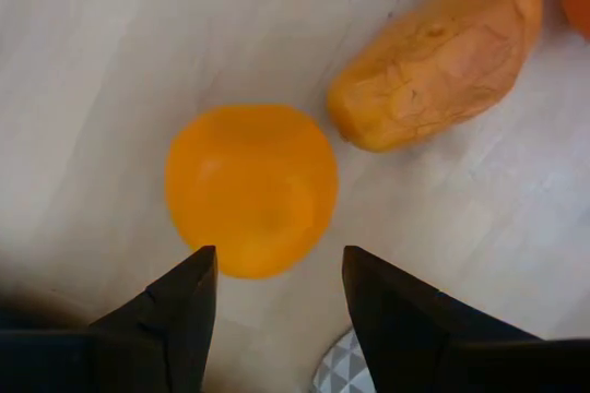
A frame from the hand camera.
**What is the depth gap between the gripper fingertips and the fruit @ (435, 71), along the approach direction only?**
6.8 centimeters

**Before approaching the fruit @ (435, 71), how far must I move horizontally and vertically to be lined up?**
7.4 centimeters to the right, then 5.6 centimeters up

